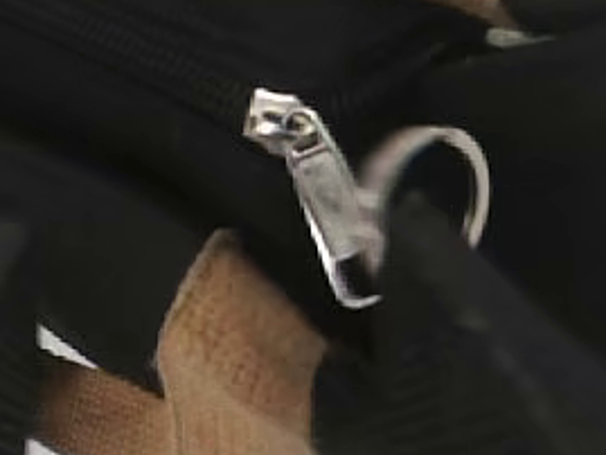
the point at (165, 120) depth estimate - 17.3 centimeters.
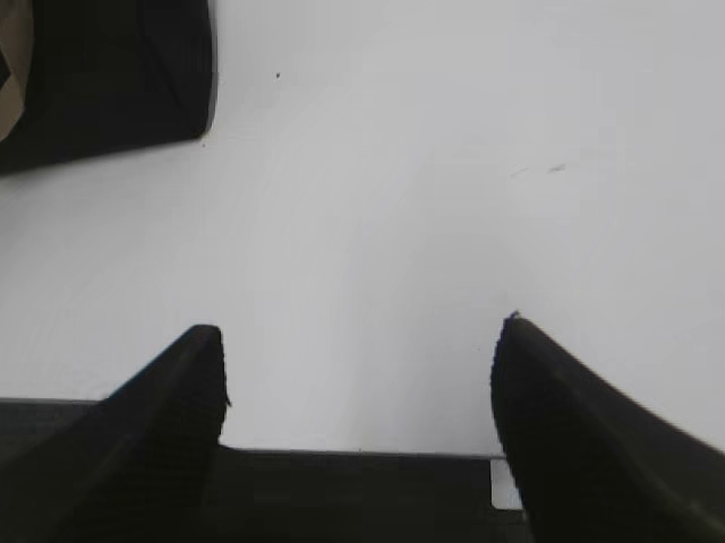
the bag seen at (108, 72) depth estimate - 33.8 centimeters.
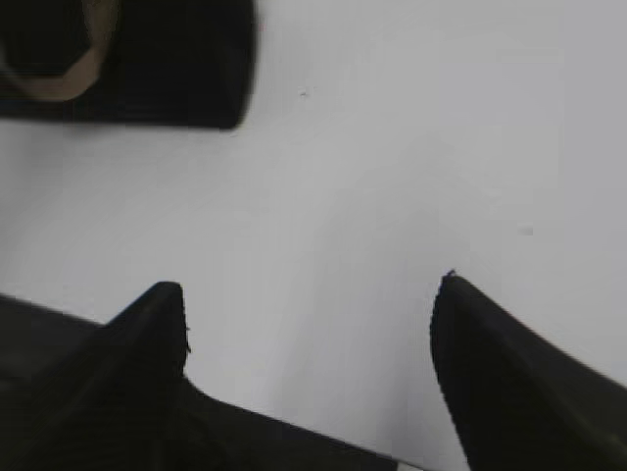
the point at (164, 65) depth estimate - 34.8 centimeters.
